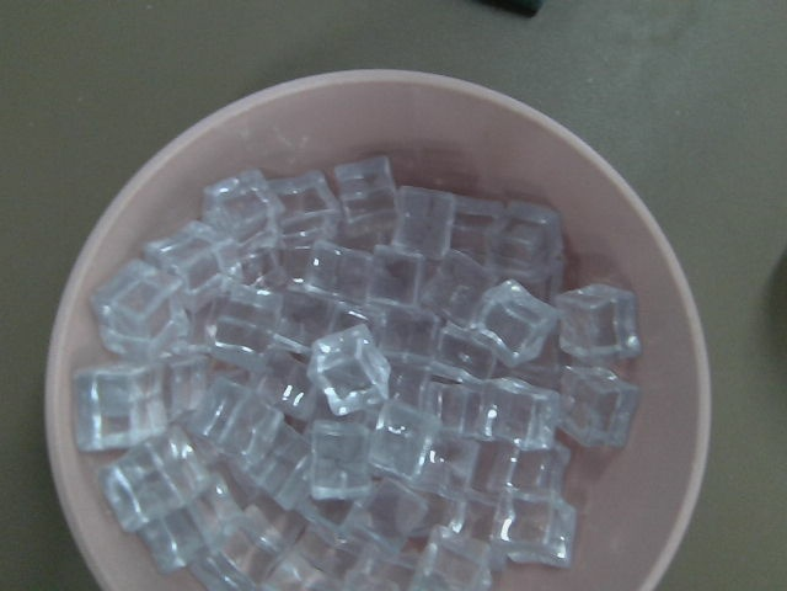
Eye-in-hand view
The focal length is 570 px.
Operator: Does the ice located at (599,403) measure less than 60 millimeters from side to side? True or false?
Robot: true
